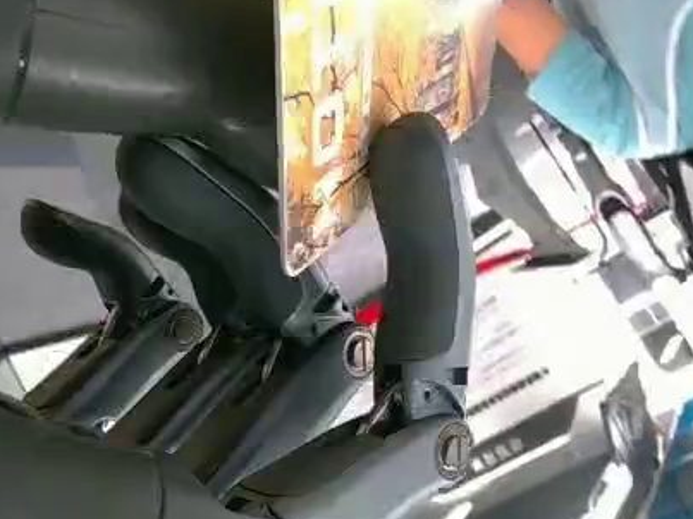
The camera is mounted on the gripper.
Query: Find the distance between the spot at pixel (625, 325) and the camera.
Result: 7.47 m
Query: Estimate how far from the lens the spot at pixel (38, 353) is.
Result: 3.54 m
Query: In three-dimensional space, how far apart are the spot at pixel (625, 325) and the spot at pixel (559, 480)?
Result: 1.79 m
Query: what's the real distance the spot at pixel (516, 402) to the spot at pixel (678, 186)
Result: 6.22 m
Query: Which of the spot at pixel (489, 148) and the spot at pixel (678, 186) is at the greater distance from the camera?
Result: the spot at pixel (489, 148)
Query: Could you estimate how far the spot at pixel (516, 402) is from the camera?
Result: 7.91 m
